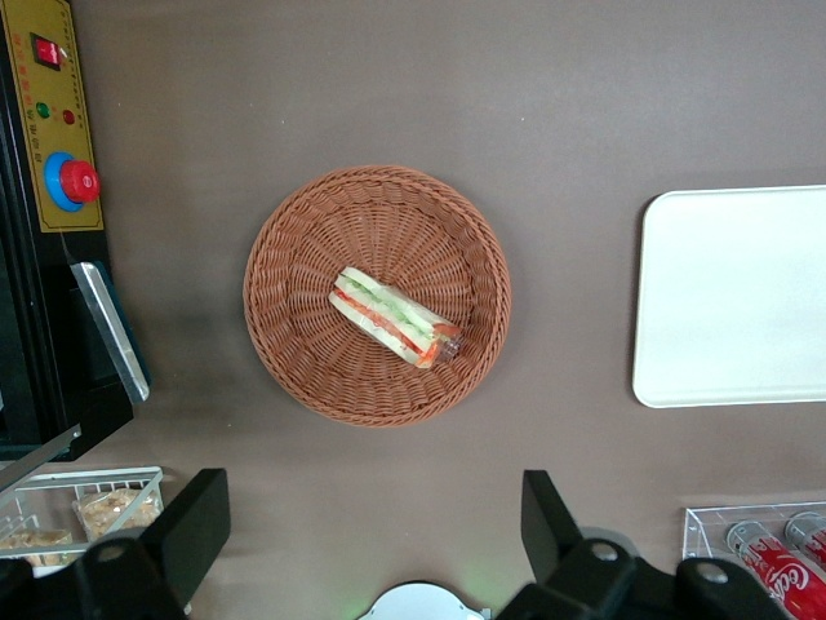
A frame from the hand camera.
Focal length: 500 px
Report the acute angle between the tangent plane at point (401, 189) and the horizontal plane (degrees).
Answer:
61
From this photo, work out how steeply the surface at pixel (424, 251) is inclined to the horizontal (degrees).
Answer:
2
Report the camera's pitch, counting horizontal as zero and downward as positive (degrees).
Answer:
77
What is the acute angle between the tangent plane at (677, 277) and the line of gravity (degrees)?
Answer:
90
